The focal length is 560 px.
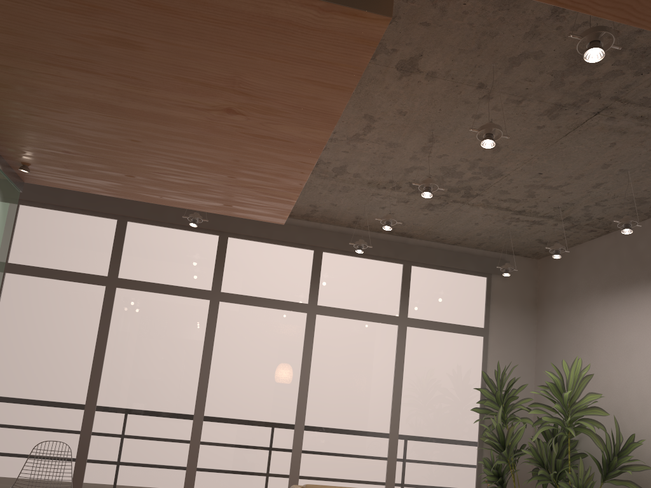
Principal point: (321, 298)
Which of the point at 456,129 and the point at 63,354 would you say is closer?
the point at 456,129

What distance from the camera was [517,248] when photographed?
6303 mm

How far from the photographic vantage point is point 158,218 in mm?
5724

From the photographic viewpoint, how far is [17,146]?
284cm

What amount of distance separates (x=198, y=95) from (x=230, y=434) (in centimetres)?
407

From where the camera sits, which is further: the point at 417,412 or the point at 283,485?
the point at 417,412

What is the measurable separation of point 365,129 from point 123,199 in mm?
2910

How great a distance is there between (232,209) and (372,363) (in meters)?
3.03

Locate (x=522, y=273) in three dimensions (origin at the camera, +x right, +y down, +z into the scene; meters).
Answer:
(2.36, -0.29, 6.56)

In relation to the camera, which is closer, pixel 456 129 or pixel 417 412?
pixel 456 129

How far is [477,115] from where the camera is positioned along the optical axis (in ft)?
11.7

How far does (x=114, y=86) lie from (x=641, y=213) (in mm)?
4527

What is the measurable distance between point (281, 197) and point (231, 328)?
2805mm

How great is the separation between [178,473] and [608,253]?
4.70 metres

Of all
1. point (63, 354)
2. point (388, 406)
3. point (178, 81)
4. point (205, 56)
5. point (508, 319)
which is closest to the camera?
point (205, 56)

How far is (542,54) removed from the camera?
2916mm

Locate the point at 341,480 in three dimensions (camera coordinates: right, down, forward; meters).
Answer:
(0.20, 1.86, 5.76)

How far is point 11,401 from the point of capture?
17.2 feet

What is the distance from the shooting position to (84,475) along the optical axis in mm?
5261

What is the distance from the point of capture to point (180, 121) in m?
2.38

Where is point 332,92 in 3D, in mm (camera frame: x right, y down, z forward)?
(42, -745, 2029)

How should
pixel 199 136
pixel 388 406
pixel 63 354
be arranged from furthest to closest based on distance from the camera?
pixel 388 406 → pixel 63 354 → pixel 199 136

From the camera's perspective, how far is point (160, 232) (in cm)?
575
